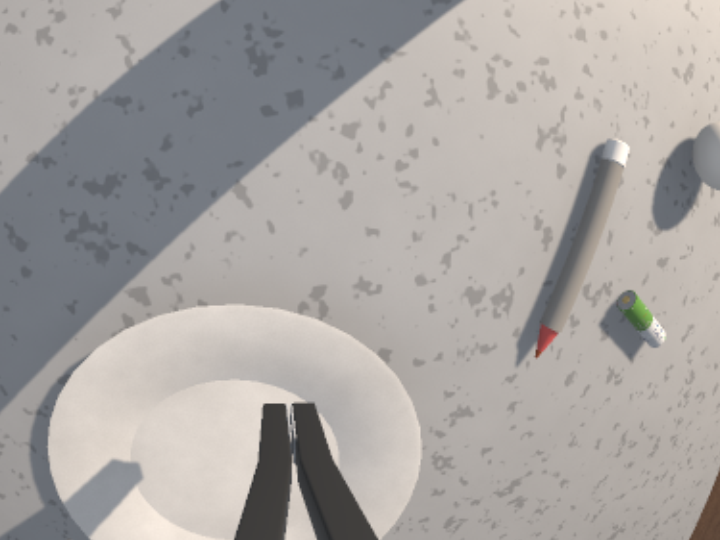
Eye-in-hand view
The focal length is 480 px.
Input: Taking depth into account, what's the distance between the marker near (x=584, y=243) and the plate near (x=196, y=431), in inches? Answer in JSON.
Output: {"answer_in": 8.8}
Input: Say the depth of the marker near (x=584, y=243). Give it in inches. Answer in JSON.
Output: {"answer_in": 9.4}
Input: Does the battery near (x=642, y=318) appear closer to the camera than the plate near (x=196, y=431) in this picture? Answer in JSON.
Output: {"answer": false}
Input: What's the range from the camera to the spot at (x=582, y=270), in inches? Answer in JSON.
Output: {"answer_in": 9.4}
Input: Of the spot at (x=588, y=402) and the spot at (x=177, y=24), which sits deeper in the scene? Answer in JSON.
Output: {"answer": "spot at (x=588, y=402)"}
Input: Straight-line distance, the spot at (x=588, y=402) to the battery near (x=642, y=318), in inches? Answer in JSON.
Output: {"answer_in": 2.6}
